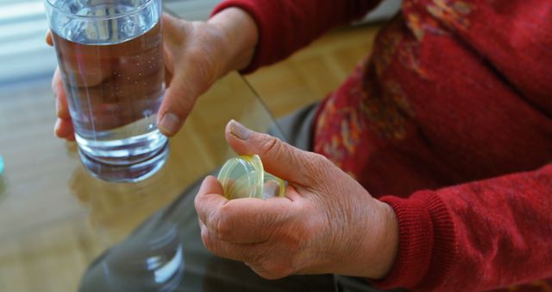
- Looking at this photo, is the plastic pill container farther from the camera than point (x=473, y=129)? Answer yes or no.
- No
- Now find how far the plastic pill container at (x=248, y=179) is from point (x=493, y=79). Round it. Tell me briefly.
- About 9 in apart.
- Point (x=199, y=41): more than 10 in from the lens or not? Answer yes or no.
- Yes
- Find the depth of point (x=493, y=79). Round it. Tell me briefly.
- 29 in or so.
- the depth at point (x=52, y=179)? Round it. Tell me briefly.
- Around 28 in.
